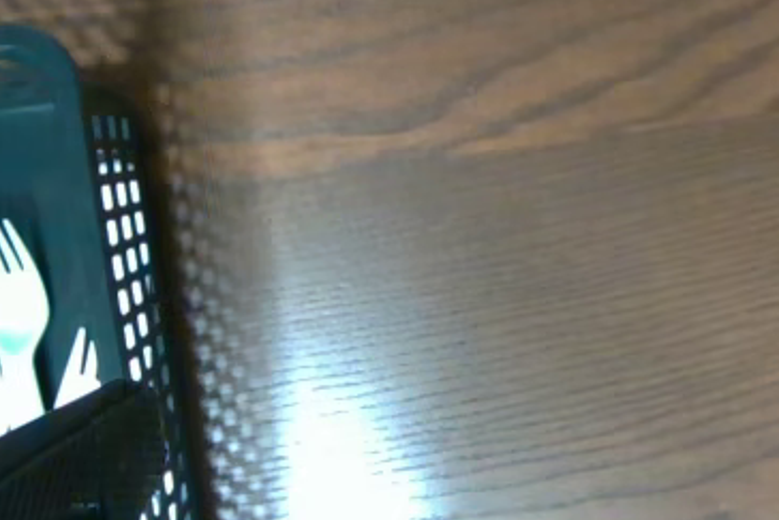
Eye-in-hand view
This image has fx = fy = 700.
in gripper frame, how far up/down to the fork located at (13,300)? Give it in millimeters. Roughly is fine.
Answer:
Shift 85 mm down.
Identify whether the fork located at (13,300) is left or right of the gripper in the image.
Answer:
I'm going with left.
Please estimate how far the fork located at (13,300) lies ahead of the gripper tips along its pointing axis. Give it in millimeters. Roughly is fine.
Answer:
162 mm or so.
